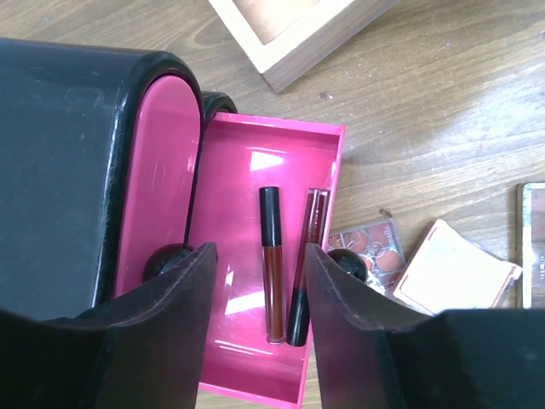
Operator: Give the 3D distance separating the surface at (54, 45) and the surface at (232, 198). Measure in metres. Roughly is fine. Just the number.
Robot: 0.13
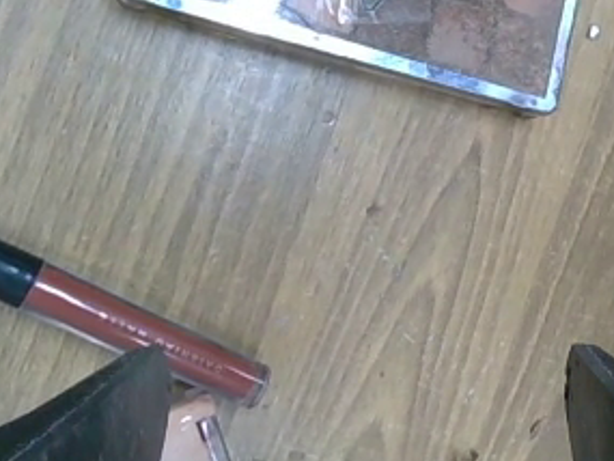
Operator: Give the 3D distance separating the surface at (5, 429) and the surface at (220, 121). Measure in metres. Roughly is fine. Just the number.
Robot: 0.14
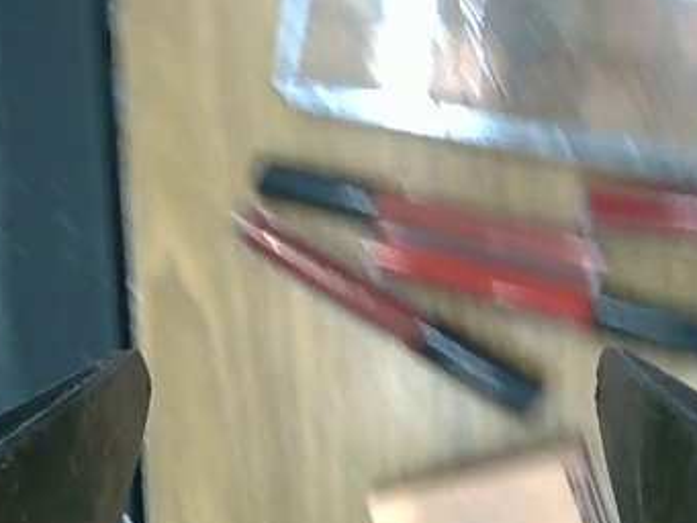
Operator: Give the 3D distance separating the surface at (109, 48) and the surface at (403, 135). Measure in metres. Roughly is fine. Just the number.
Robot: 0.10
